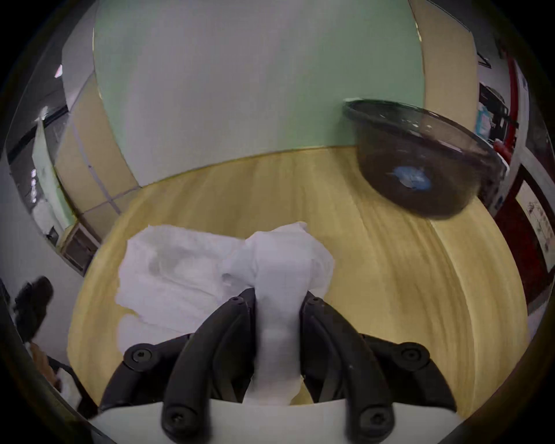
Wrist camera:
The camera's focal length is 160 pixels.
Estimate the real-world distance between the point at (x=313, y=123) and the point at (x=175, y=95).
It comes to 0.427 m.
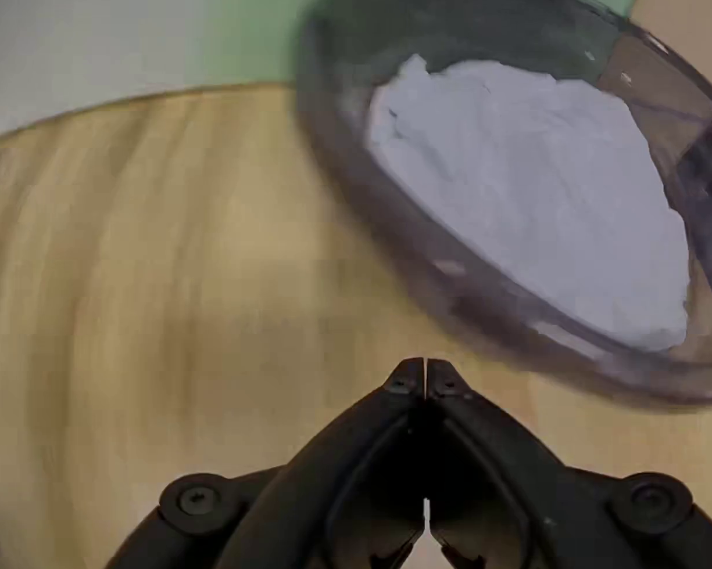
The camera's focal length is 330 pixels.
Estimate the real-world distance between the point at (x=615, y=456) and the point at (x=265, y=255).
It comes to 0.316 m.
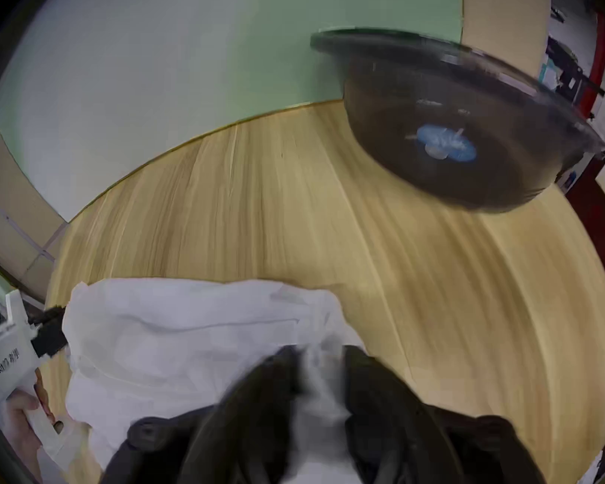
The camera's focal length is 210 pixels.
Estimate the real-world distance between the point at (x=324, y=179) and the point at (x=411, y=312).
It comes to 0.169 m.
